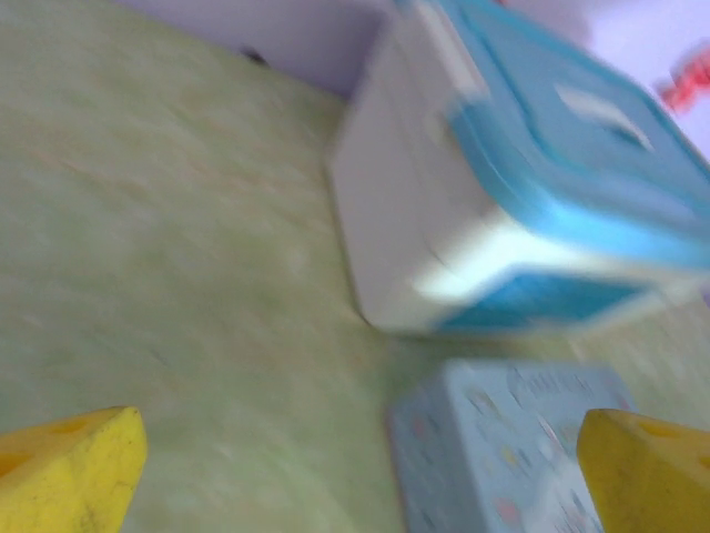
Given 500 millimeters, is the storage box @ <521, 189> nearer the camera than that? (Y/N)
Y
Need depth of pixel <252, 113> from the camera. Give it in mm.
417 millimeters
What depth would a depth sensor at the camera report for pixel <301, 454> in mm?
262 millimeters
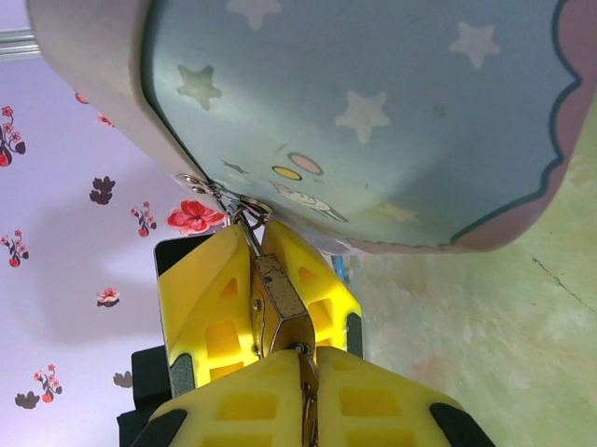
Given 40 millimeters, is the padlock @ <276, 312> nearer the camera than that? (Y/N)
N
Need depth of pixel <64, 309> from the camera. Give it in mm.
696 millimeters
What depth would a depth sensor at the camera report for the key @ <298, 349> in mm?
87 millimeters
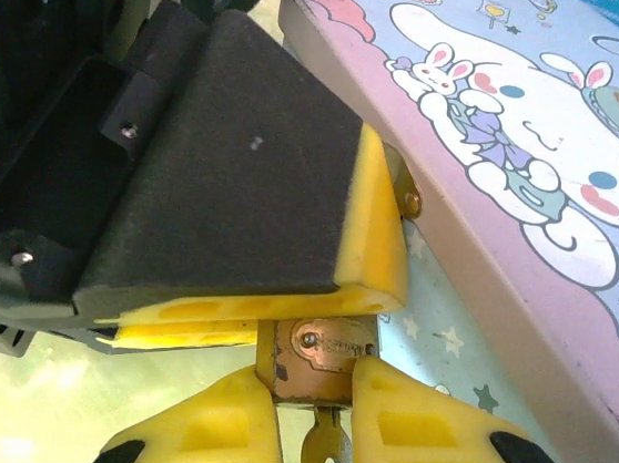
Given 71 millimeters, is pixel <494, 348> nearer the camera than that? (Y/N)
N
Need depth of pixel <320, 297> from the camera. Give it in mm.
70 millimeters
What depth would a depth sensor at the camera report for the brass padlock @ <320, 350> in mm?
85 millimeters
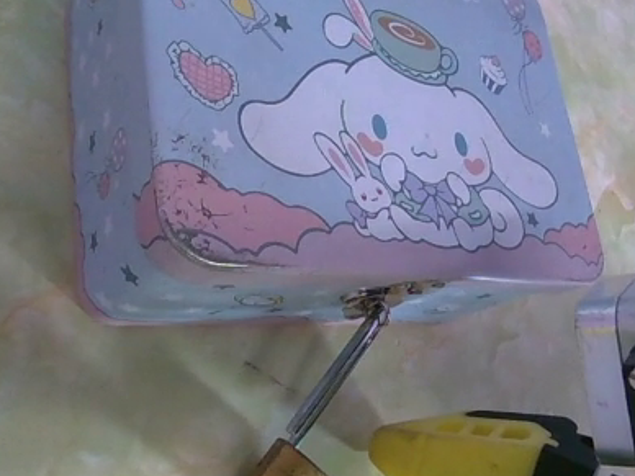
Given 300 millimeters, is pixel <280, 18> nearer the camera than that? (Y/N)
Y
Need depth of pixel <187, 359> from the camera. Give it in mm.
213 millimeters
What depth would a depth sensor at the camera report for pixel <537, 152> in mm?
238 millimeters
